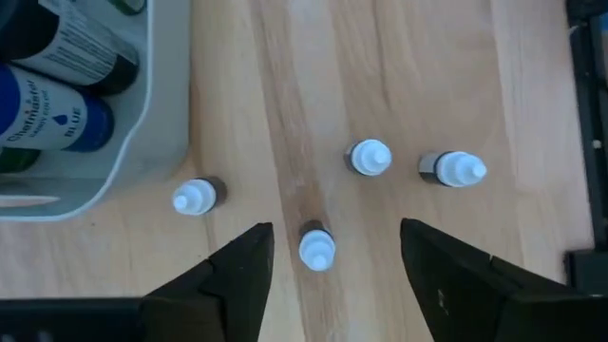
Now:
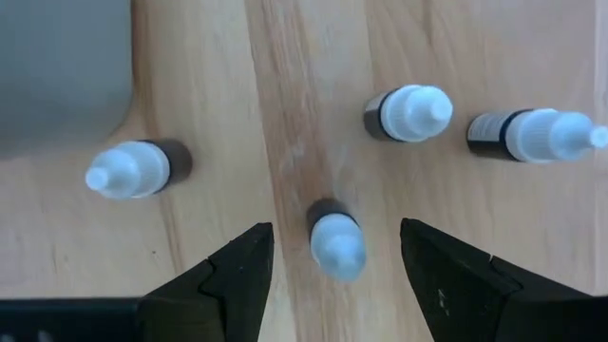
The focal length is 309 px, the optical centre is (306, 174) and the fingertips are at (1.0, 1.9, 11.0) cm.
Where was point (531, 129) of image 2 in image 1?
[447, 165]
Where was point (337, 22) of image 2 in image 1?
[324, 95]
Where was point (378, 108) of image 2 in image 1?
[349, 154]
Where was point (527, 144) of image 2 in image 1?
[447, 175]
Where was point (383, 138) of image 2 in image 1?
[356, 172]
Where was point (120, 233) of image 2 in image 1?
[177, 242]
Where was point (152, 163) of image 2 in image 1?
[207, 192]
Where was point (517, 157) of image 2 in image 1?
[444, 183]
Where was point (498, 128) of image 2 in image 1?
[432, 164]
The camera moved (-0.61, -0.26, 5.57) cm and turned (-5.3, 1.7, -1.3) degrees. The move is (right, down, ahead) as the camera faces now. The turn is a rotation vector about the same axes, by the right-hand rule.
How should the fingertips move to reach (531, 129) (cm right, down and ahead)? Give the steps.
In image 1: (447, 165)
Lens distortion: small
With the camera's turn undone = (447, 165) rotated by (5.3, -1.7, 1.3) degrees = (437, 140)
Disparity in x = 437 − 531 = -94 px
Pixels from centre = 437 − 306 = 131 px
Depth = (focal length × move right − pixels from centre × move ahead) ÷ disparity = (309 × (-0.61) − 131 × 5.57) ÷ (-94) = (-188.49 − 729.67) ÷ (-94) = -918.16 ÷ (-94) = 9.8 cm
Right of the camera = (x − centre x) × depth ÷ focal length = (531 − 306) × 9.8 ÷ 309 = 7.1 cm
Down from the camera = (y − centre y) × depth ÷ focal length = (129 − 174) × 9.8 ÷ 309 = -1.4 cm
Offset = (right, down, depth) − fingertips = (7.1, -1.4, 9.8) − (1.0, 1.9, 11.0) = (6.1, -3.3, -1.2) cm
Between the fingers? no
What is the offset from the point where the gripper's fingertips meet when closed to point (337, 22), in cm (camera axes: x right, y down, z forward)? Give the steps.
In image 1: (324, 95)
Lens distortion: small
With the camera's turn undone = (324, 95) rotated by (5.3, -1.7, 1.3) degrees = (317, 64)
Disparity in y = 64 − 22 = 42 px
Pixels from centre = 64 − 174 = -110 px
Depth = (focal length × move down − pixels from centre × move ahead) ÷ disparity = (309 × (-0.26) − (-110) × 5.57) ÷ 42 = (-80.34 − (-612.7)) ÷ 42 = 532.36 ÷ 42 = 12.7 cm
Right of the camera = (x − centre x) × depth ÷ focal length = (337 − 306) × 12.7 ÷ 309 = 1.3 cm
Down from the camera = (y − centre y) × depth ÷ focal length = (22 − 174) × 12.7 ÷ 309 = -6.2 cm
Offset = (right, down, depth) − fingertips = (1.3, -6.2, 12.7) − (1.0, 1.9, 11.0) = (0.3, -8.1, 1.7) cm
Between the fingers? no
